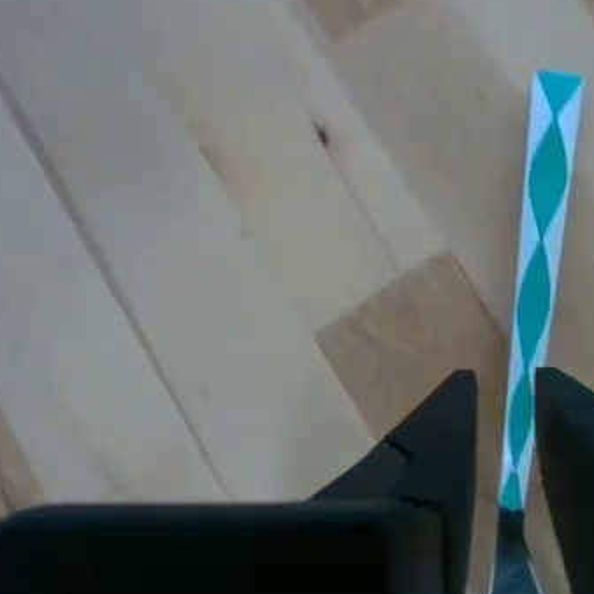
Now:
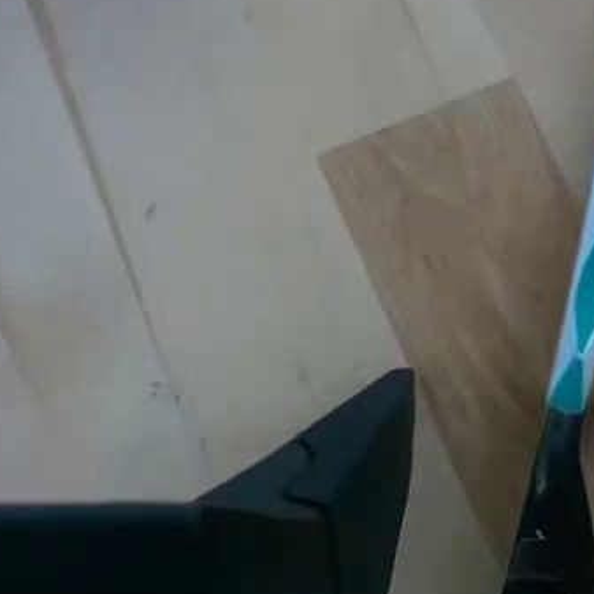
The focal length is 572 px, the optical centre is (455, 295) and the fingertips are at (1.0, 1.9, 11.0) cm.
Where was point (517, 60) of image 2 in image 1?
[451, 232]
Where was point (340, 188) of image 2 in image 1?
[334, 357]
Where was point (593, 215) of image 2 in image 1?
[514, 360]
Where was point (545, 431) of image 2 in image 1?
[500, 524]
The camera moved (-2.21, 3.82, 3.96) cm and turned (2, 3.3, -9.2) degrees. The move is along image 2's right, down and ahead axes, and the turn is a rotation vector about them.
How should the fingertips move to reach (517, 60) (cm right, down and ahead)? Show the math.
Match in image 1: (451, 232)
Lens distortion: small
With the camera's turn undone = (451, 232) rotated by (-2, -3.3, 9.2) degrees = (427, 250)
Disparity in y = 250 - 60 = 190 px
Pixels from centre = 250 - 295 = -45 px
Depth = (focal length * move down - pixels from centre * move ahead) / disparity = (572 * 3.82 - (-45) * 3.96) / 190 = (2185.04 - (-178.2)) / 190 = 2363.24 / 190 = 12.4 cm
Right of the camera = (x - centre x) * depth / focal length = (517 - 455) * 12.4 / 572 = 1.3 cm
Down from the camera = (y - centre y) * depth / focal length = (60 - 295) * 12.4 / 572 = -5.1 cm
Offset = (right, down, depth) - fingertips = (1.3, -5.1, 12.4) - (1.0, 1.9, 11.0) = (0.3, -7.0, 1.4) cm
If I closed now, would that point be between the fingertips? no
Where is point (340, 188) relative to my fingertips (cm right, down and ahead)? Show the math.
Match in image 1: (334, 357)
Lens distortion: small
With the camera's turn undone = (334, 357) rotated by (-2, -3.3, 9.2) degrees = (289, 355)
Disparity in y = 355 - 188 = 167 px
Pixels from centre = 355 - 295 = 60 px
Depth = (focal length * move down - pixels from centre * move ahead) / disparity = (572 * 3.82 - 60 * 3.96) / 167 = (2185.04 - 237.6) / 167 = 1947.44 / 167 = 11.7 cm
Right of the camera = (x - centre x) * depth / focal length = (340 - 455) * 11.7 / 572 = -2.4 cm
Down from the camera = (y - centre y) * depth / focal length = (188 - 295) * 11.7 / 572 = -2.2 cm
Offset = (right, down, depth) - fingertips = (-2.4, -2.2, 11.7) - (1.0, 1.9, 11.0) = (-3.4, -4.1, 0.7) cm
If I closed now, would that point be between the fingertips? no
